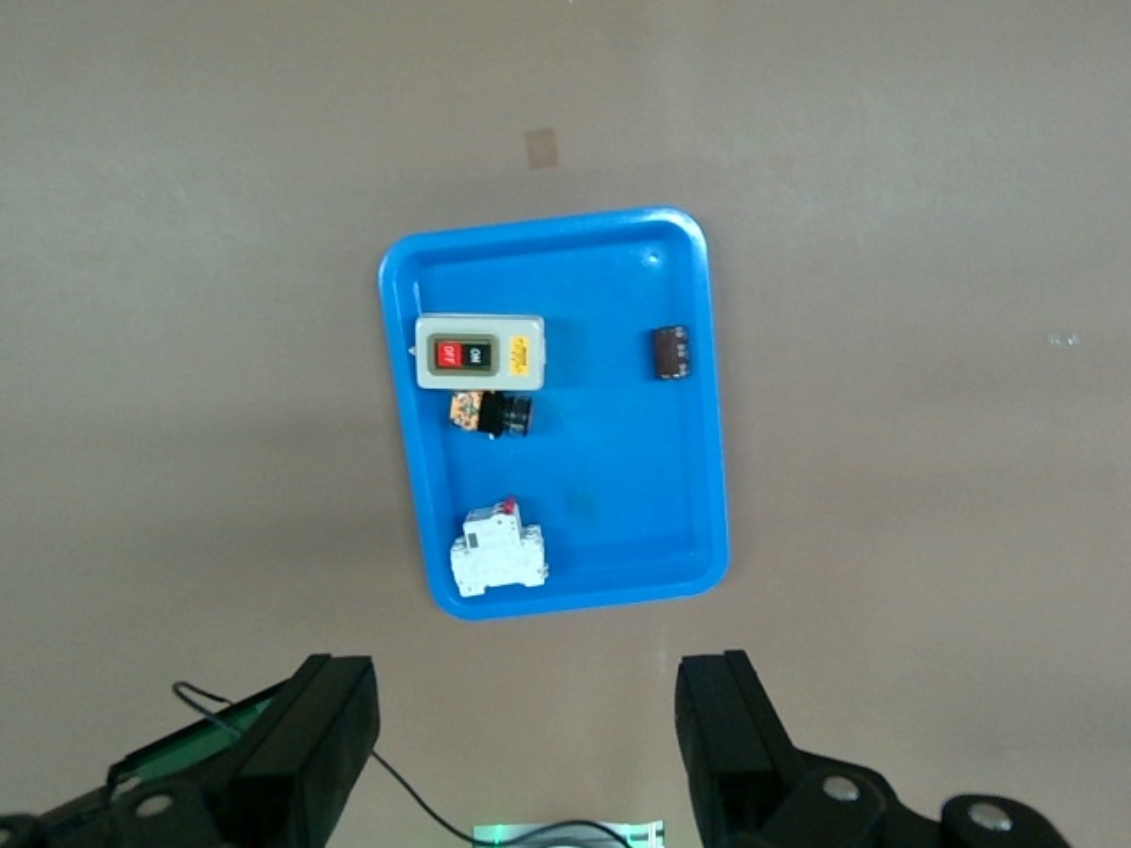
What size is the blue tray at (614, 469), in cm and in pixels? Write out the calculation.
Physical span ≈ 32.6 cm
Edge pixels: (537, 222), (582, 606)
Apparent span = √((582 − 537)² + (606 − 222)²) = 387 px
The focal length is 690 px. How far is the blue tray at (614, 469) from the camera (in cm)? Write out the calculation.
Distance = focal length × physical span ÷ apparent span = 690 × 32.6 ÷ 387 = 58.1 cm
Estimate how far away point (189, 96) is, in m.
0.538
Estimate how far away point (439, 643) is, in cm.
64.2
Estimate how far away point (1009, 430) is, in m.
0.606
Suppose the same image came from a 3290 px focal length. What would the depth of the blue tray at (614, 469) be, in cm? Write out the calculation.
Distance = focal length × physical span ÷ apparent span = 3290 × 32.6 ÷ 387 = 277.1 cm
